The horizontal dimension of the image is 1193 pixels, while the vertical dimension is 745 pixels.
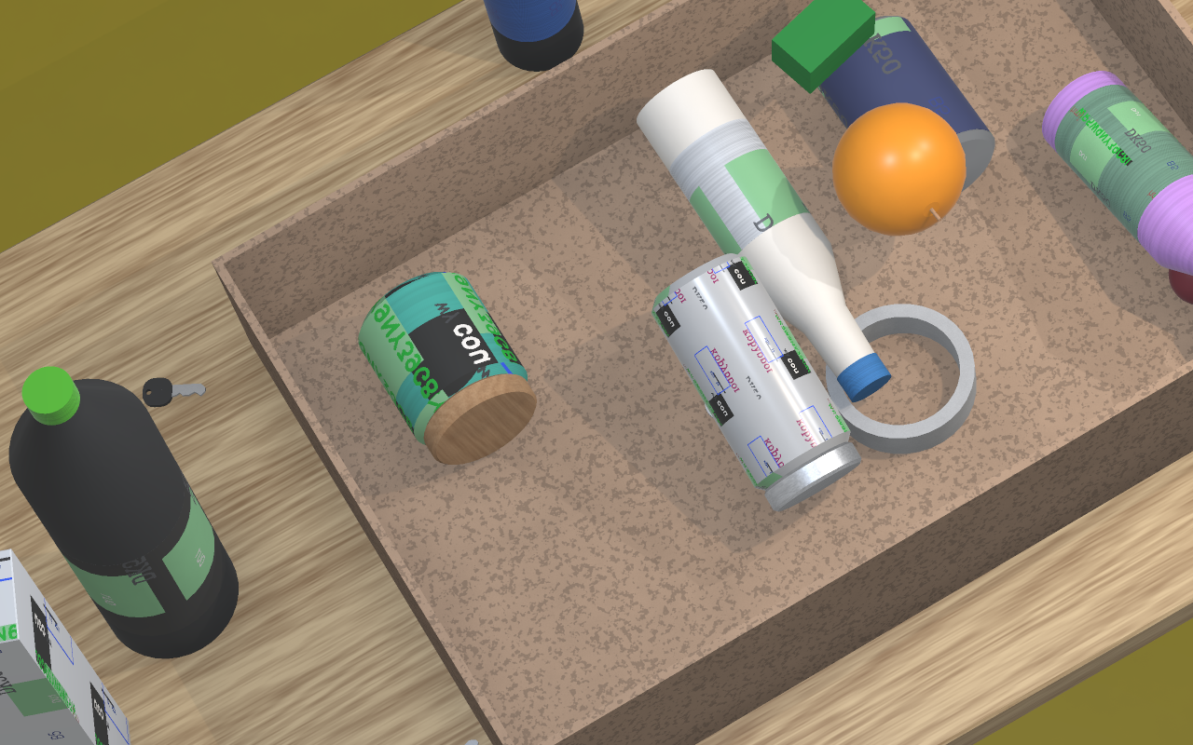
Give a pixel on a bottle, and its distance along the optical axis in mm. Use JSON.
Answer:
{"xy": [759, 219], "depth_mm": 2524}

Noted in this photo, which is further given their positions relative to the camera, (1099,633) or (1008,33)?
(1008,33)

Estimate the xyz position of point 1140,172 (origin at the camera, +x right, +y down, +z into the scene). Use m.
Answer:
(0.339, -0.125, 2.497)

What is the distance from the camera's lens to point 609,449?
8.412 ft

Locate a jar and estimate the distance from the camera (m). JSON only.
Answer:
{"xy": [447, 367], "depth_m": 2.512}

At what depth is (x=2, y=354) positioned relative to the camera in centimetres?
265.6

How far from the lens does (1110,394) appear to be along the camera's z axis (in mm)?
2534

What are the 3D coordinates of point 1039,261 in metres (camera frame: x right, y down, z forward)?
(0.286, -0.072, 2.580)

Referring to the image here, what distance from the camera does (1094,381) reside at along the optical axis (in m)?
2.539

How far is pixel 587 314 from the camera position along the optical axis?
2.608 metres

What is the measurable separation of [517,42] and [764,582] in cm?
41.4

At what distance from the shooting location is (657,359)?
2.587m

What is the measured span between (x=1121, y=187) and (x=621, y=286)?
0.336 meters

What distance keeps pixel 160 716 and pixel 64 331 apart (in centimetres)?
28.7

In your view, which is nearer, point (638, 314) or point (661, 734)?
point (661, 734)

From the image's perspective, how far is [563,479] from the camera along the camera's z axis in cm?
255.9

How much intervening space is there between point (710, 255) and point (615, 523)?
19.7cm

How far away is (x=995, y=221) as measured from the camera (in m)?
2.597
